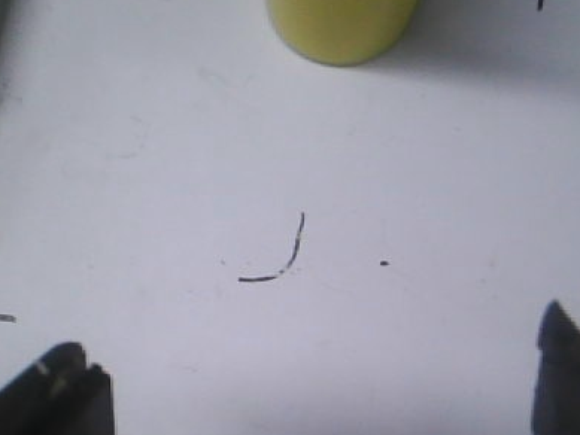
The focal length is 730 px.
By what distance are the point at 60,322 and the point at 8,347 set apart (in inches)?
0.80

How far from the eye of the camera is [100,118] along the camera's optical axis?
11.53 inches

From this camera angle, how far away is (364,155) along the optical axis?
29.0cm

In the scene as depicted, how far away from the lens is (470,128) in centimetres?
29.2

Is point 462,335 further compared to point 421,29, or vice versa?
point 421,29

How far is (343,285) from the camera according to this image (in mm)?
280

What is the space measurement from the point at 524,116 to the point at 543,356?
0.193 meters

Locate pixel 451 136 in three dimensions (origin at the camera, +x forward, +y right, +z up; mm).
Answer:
(292, 64, 33)

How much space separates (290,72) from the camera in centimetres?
29.8

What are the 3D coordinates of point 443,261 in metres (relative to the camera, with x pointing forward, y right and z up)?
(0.281, 0.059, -0.017)

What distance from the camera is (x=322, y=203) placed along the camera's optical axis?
0.286m

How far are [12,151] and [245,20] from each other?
0.349ft

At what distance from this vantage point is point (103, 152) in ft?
0.952

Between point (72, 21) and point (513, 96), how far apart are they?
0.183 meters

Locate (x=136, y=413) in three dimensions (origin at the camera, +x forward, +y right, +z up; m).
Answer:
(0.270, -0.055, -0.071)

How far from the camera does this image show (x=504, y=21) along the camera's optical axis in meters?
0.302

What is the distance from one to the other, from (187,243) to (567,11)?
18.4 cm

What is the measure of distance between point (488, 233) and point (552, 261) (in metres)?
0.026

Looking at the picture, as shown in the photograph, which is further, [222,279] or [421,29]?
[421,29]

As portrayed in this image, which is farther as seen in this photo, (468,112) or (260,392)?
(468,112)

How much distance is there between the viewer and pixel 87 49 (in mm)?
299
